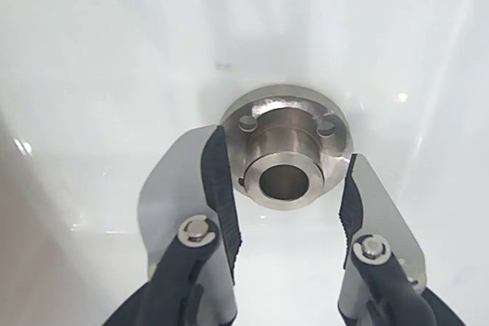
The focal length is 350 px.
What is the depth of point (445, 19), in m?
0.113
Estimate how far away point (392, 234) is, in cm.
9.7
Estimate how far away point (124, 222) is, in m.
0.171
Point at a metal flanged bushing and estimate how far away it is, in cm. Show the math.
Pixel: (288, 137)
Opposite edges: (278, 85), (300, 206)
Apparent size = sqrt((300 - 278)^2 + (206 - 85)^2) = 123 px
Real size ≈ 4.6 cm
Distance = focal length * real size / apparent size = 350 * 4.6 / 123 = 13.1 cm
